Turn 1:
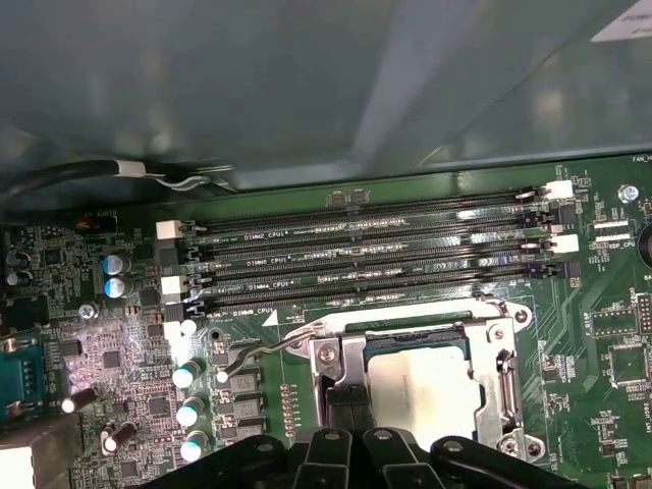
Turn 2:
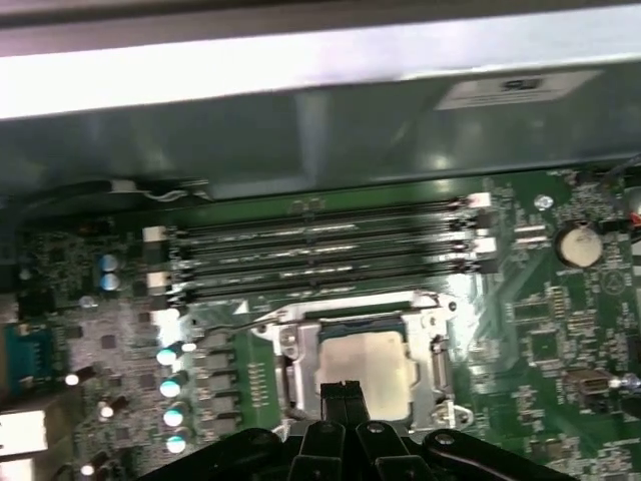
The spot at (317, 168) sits sixteen centimetres from the camera.
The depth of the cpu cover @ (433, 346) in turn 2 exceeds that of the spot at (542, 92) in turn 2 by ten centimetres.
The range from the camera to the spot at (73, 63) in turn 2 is five centimetres.
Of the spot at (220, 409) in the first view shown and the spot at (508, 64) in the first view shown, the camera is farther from the spot at (220, 409) in the first view shown.
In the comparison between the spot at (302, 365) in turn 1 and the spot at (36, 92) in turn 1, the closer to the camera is the spot at (36, 92) in turn 1.
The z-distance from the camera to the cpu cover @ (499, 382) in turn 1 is sixteen centimetres.
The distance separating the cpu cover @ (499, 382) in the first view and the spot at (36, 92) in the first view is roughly seventeen centimetres.
